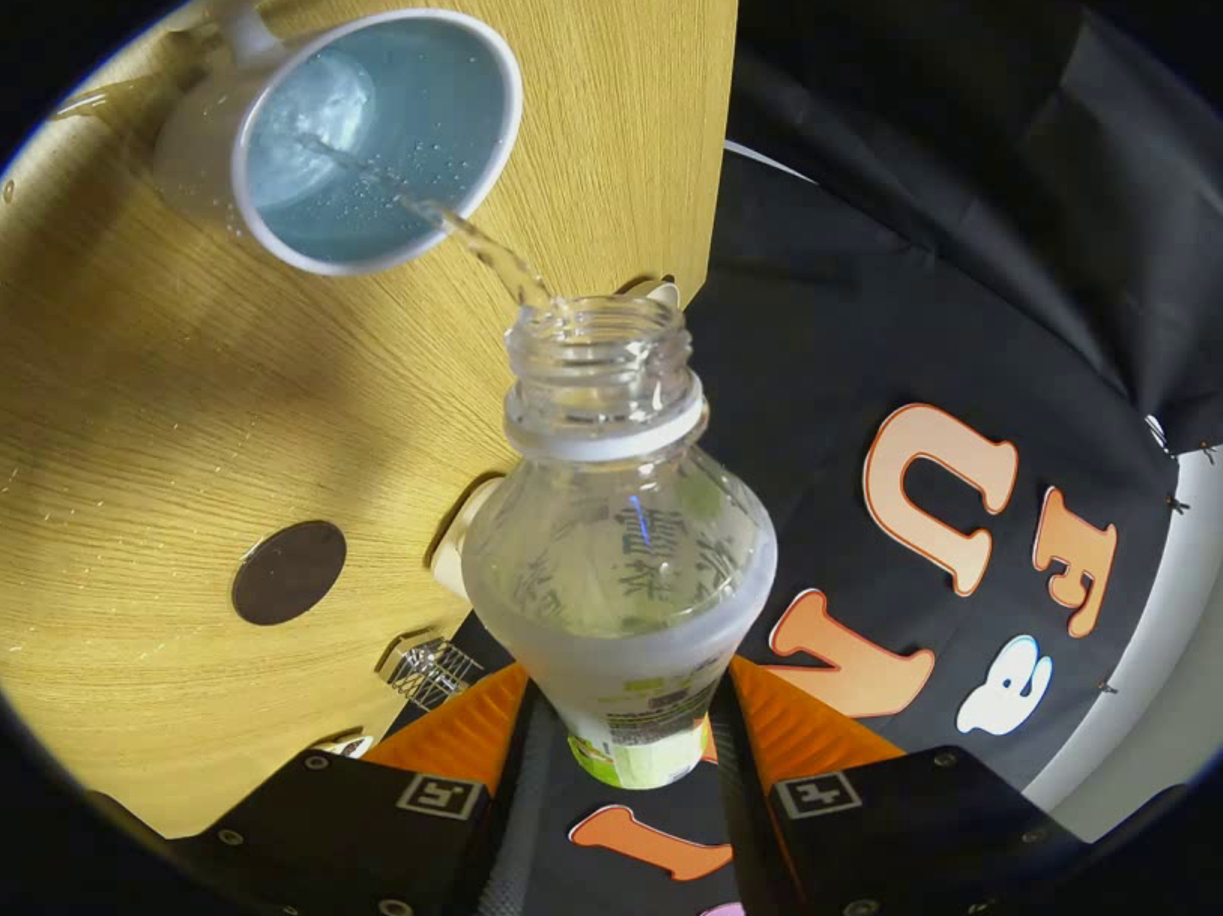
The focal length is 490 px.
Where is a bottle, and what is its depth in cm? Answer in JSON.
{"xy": [618, 553], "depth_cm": 8.0}
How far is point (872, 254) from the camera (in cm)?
82.5
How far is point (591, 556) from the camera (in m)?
0.080
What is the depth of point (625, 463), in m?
0.077
